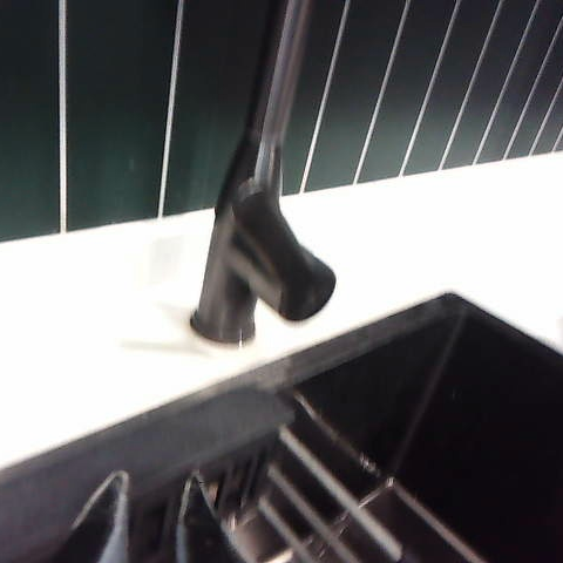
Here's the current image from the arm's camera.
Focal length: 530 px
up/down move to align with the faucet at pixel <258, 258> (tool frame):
2 in down.
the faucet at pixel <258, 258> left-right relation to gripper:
Right.
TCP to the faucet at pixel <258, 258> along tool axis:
8 in.
